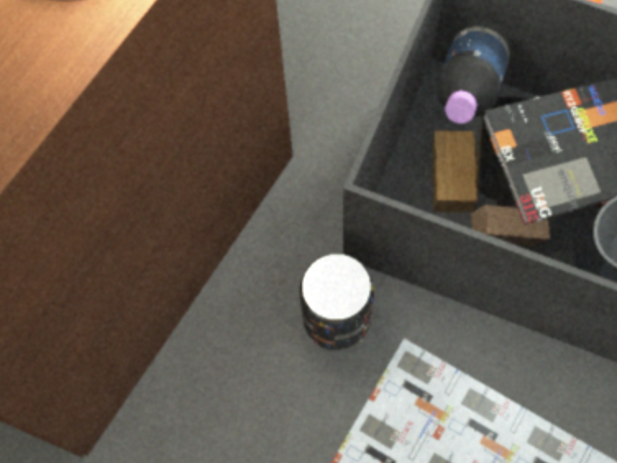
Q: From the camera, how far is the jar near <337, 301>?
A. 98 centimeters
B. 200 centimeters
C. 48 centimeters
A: A. 98 centimeters
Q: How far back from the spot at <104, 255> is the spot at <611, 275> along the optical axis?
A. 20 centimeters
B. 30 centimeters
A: B. 30 centimeters
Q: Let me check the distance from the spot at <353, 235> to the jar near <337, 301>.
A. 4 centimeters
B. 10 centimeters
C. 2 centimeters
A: B. 10 centimeters
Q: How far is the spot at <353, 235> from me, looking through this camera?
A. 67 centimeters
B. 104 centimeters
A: B. 104 centimeters
